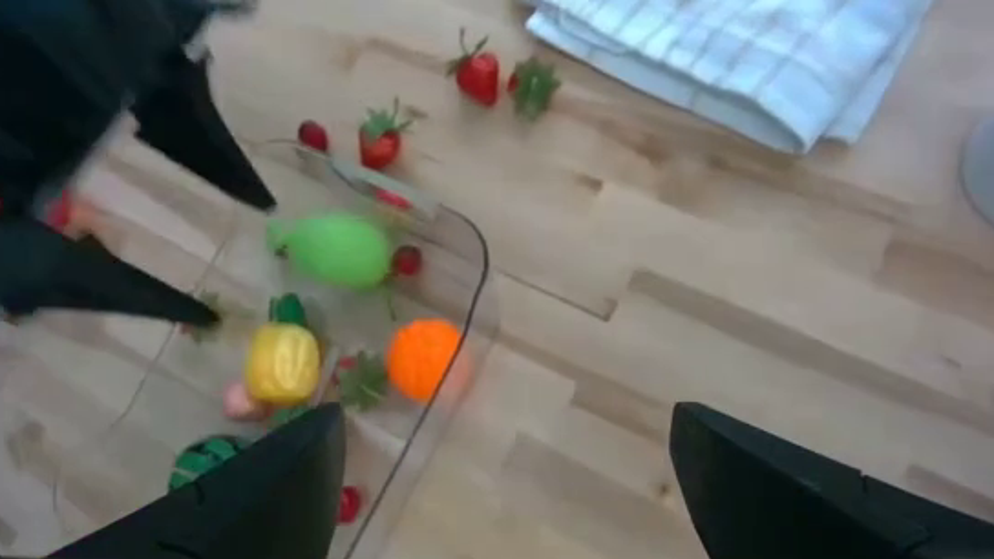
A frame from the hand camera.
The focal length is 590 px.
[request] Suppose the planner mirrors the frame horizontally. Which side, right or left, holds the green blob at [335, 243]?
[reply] right
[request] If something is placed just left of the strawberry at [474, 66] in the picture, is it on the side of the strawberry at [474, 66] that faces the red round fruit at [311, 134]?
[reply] yes
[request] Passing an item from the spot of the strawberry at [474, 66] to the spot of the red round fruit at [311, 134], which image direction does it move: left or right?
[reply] left
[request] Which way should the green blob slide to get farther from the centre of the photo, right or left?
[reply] left
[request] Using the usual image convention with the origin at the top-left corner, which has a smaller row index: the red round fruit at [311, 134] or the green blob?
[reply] the red round fruit
